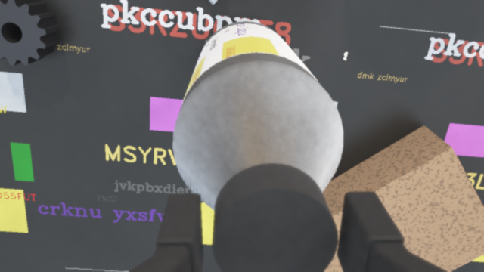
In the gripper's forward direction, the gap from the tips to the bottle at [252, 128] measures 2.2 cm.
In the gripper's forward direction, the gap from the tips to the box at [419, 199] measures 13.7 cm.
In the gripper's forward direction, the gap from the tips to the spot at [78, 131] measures 17.7 cm.
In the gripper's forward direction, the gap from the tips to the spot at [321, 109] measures 4.0 cm.
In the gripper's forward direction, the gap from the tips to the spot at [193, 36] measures 18.0 cm.
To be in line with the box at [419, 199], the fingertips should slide 11.4 cm right.
